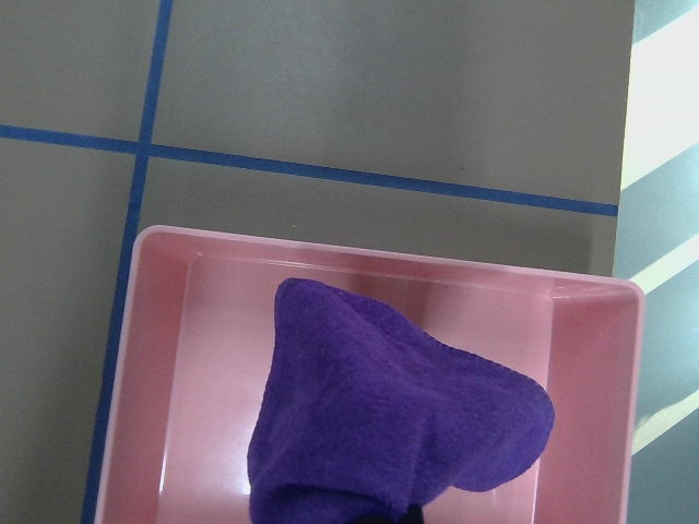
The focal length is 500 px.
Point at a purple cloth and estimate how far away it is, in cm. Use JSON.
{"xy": [393, 415], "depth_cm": 16.4}
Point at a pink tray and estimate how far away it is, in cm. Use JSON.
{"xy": [165, 361], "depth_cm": 37.4}
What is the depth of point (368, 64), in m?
0.429
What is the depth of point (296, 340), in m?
0.222
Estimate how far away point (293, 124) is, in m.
0.421
